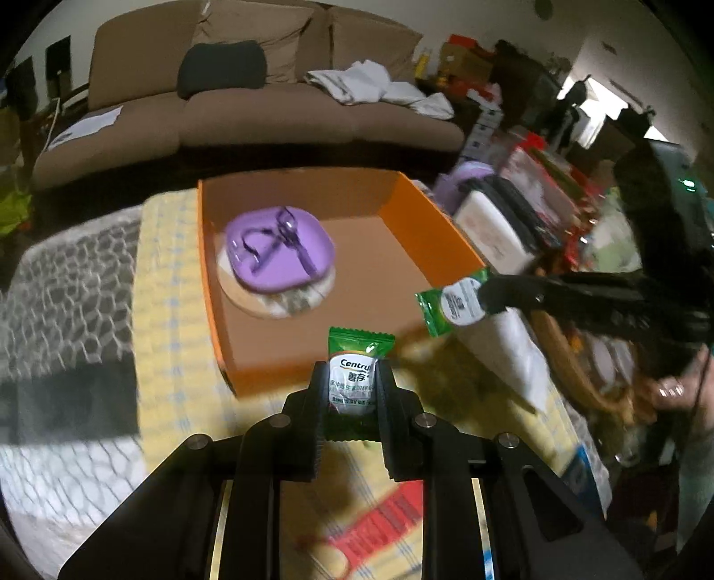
Given the surface at x=447, y=207 and the surface at x=411, y=108, the farther one from the lens is the surface at x=411, y=108.
Given the surface at x=399, y=134 and the surface at x=154, y=297, the farther one from the lens is the surface at x=399, y=134.
Given the surface at x=205, y=90 and the surface at x=201, y=327, the farther one from the lens is the surface at x=205, y=90.
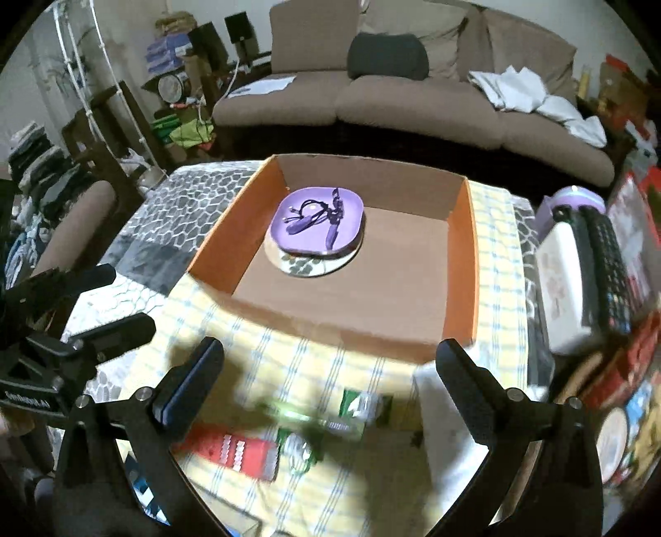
Given the surface at x=434, y=426 and the surface at x=226, y=432, the farther one from the lens is the surface at x=226, y=432.
Given the surface at x=110, y=252 and the surface at x=212, y=108, the farther one from the lens is the surface at x=212, y=108.
Given the surface at x=479, y=199 and the surface at x=168, y=339, the farther one from the lens is the surface at x=479, y=199.
